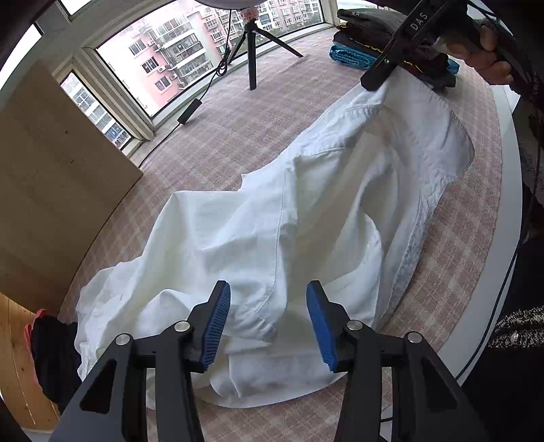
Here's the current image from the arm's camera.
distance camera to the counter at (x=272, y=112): 34 cm
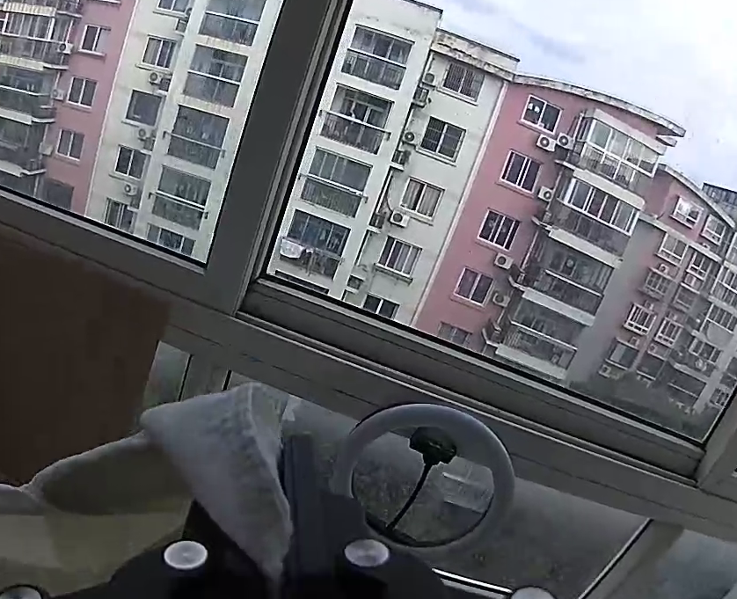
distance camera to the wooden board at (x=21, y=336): 74 cm
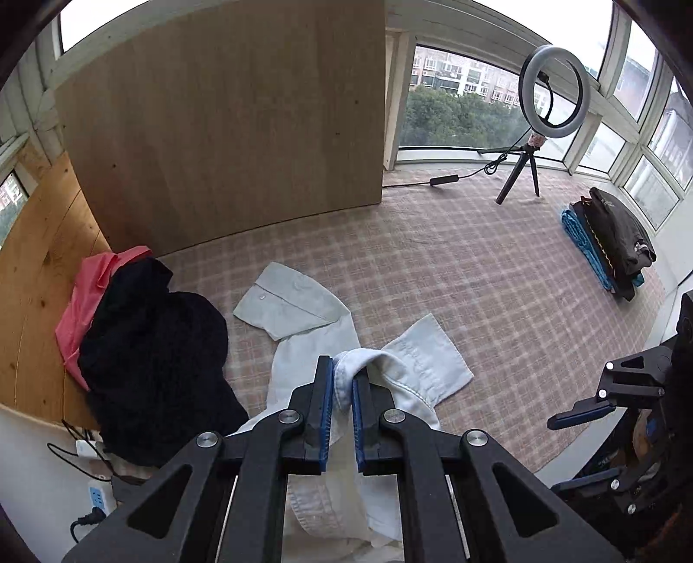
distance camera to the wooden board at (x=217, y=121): 30 cm
